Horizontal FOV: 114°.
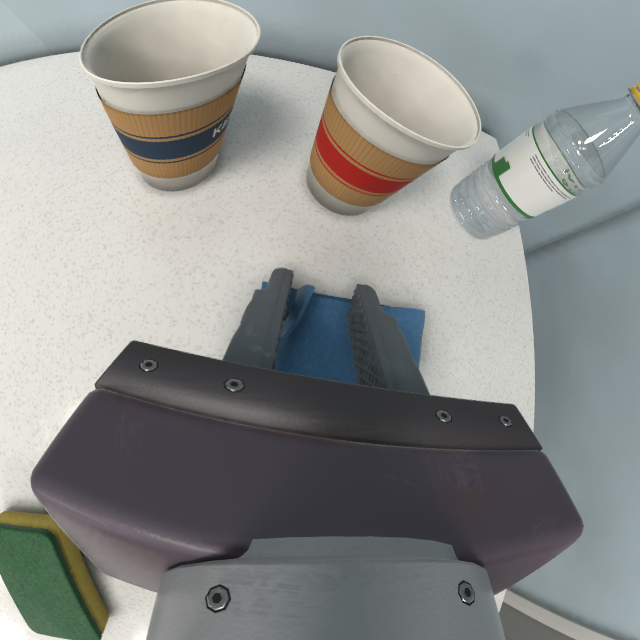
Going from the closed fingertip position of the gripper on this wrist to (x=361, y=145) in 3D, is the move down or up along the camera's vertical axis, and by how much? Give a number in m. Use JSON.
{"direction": "up", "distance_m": 0.076}

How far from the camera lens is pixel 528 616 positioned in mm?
440

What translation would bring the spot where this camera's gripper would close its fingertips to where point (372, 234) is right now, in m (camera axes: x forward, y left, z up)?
(0.055, -0.040, 0.052)

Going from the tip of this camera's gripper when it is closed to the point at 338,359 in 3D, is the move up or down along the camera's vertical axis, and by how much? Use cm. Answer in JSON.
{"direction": "down", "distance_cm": 4.0}

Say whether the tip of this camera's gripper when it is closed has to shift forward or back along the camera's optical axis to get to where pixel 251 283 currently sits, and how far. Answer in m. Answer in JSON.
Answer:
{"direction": "forward", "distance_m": 0.020}

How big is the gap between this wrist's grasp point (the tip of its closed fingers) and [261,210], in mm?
81

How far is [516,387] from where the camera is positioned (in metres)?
0.27

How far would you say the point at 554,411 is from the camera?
578 mm

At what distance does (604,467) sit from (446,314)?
588mm

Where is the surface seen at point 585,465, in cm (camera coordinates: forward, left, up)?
(46.7, -56.3, -30.8)

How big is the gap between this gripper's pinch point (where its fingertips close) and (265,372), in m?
0.12

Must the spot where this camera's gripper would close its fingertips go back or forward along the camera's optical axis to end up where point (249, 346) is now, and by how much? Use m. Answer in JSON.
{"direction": "back", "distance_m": 0.084}

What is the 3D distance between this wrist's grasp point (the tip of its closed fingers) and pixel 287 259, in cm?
4.6

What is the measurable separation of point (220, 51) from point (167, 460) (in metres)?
0.21

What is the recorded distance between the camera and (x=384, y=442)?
0.06 m

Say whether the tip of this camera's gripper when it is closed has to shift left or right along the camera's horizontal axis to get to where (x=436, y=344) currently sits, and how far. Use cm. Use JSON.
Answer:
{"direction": "right", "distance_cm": 9.2}

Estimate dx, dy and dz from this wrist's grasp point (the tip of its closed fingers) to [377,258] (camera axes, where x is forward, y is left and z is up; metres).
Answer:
(0.053, -0.043, 0.032)

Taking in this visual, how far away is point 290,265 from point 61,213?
0.17 meters

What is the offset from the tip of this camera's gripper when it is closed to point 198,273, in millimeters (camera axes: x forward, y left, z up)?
(10, 79, 16)

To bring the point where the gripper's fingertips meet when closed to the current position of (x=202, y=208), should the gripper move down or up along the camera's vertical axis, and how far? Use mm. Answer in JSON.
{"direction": "up", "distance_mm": 63}
